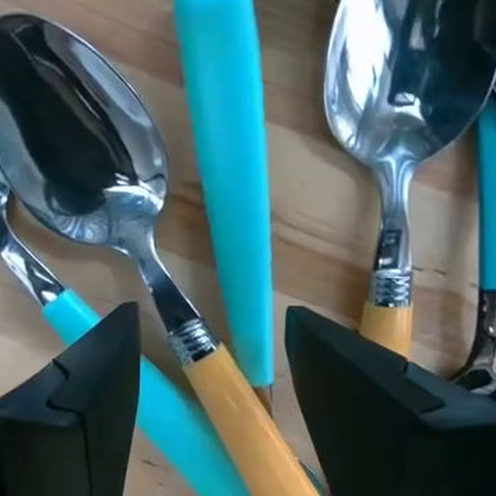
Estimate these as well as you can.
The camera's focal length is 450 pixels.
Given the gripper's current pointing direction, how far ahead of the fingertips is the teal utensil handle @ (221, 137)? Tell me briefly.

Still 0.3 in.

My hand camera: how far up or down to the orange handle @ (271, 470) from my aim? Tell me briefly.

Estimate: 1.5 in down.

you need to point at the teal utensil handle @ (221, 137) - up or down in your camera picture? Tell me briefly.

Direction: up.

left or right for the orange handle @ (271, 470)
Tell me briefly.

Right, as far as I can tell.

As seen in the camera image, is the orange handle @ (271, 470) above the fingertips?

No.

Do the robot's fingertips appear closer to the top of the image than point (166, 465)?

Yes.

